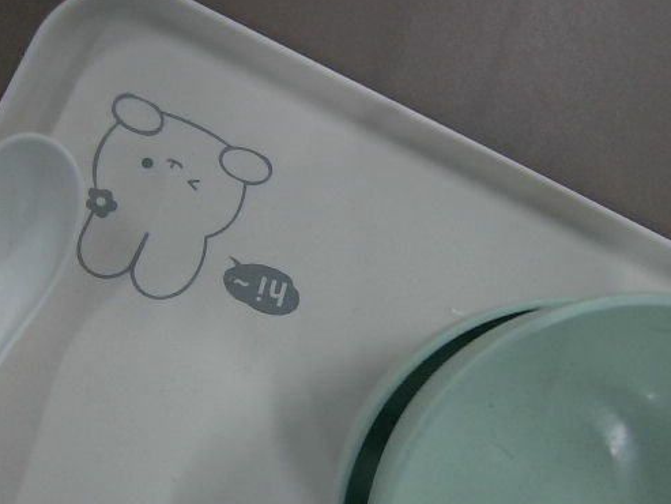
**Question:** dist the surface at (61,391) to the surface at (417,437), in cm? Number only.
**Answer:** 12.1

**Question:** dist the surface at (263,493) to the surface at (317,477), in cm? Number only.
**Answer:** 2.0

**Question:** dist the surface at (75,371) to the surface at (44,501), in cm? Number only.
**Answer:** 4.5

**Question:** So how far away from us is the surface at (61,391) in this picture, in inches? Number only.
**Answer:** 8.5

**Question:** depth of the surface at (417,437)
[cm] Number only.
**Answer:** 18.2

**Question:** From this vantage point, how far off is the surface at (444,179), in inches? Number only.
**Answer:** 9.4

